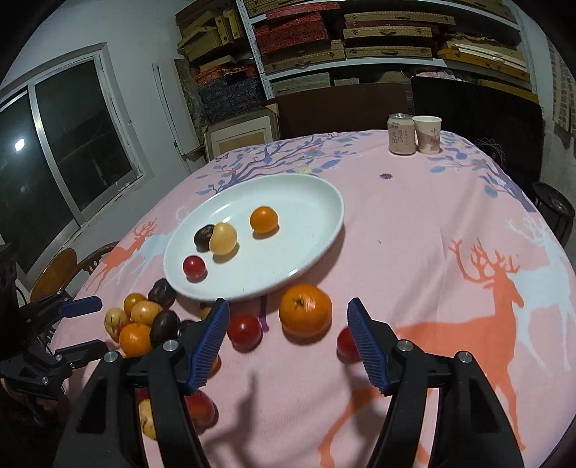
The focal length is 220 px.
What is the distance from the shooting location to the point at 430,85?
0.78 m

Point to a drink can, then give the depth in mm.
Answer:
(400, 134), 398 mm

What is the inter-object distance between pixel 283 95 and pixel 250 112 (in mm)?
266

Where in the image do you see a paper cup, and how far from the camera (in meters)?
(427, 134), 0.379 meters

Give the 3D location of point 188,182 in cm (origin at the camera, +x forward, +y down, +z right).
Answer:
(60.2, -19.1, -30.5)

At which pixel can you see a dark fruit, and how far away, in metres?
(202, 237), 0.300 metres

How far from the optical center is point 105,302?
279 mm

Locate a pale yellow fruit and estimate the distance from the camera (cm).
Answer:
(223,238), 26.8 cm

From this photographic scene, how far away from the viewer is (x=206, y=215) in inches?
14.27

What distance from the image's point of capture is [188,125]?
1.43 metres

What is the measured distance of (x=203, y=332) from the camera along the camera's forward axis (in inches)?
3.29

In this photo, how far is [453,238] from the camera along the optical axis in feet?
0.68

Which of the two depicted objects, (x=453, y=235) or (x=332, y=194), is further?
(x=332, y=194)

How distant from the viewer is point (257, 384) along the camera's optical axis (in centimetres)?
15.6

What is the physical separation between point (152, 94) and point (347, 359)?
70.75 inches

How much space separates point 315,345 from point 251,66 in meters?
1.92

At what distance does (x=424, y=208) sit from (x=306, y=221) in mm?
172

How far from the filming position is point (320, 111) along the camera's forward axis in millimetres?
1200

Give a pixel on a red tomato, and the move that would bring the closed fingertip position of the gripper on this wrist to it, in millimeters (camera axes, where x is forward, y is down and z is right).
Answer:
[245, 330], offset (48, 36, -39)

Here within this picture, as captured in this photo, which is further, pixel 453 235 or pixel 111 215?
pixel 111 215

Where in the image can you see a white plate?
[310,205]

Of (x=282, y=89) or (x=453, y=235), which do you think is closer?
(x=453, y=235)

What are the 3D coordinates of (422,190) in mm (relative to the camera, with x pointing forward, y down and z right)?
(303, -88, 213)
